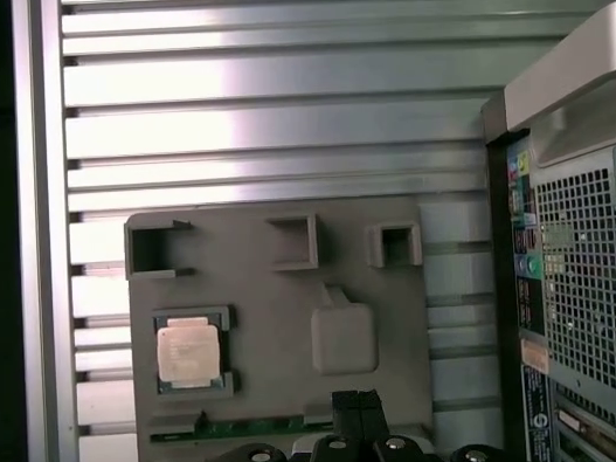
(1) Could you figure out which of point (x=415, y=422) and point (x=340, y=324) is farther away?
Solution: point (x=415, y=422)
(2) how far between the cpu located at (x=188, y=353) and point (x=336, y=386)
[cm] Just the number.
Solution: 10.7
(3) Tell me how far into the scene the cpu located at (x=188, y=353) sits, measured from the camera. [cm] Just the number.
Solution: 33.0
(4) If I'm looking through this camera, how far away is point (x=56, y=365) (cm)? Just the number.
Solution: 35.3
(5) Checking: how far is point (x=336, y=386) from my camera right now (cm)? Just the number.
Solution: 33.6
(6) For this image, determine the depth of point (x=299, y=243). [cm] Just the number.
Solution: 34.6
